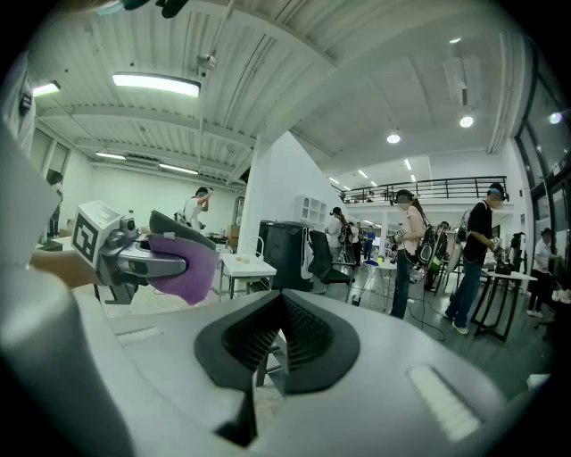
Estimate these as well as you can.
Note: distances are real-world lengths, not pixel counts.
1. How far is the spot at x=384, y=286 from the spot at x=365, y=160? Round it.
6.1 meters
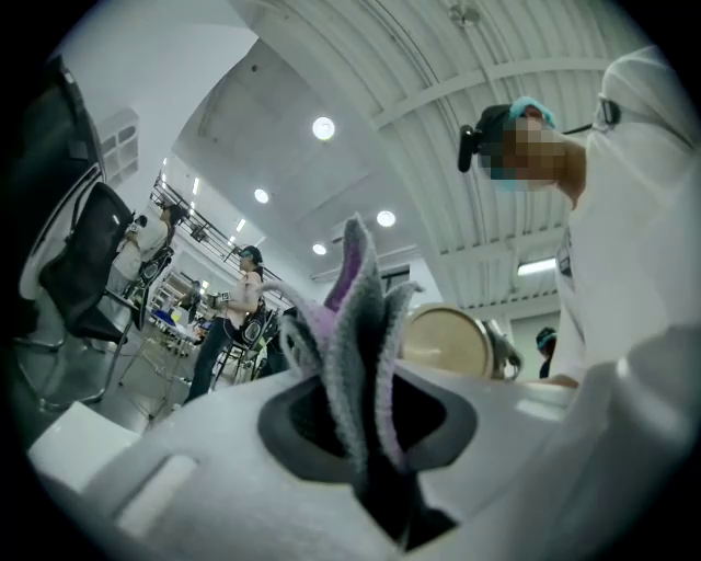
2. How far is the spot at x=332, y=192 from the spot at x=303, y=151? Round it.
1.6 meters
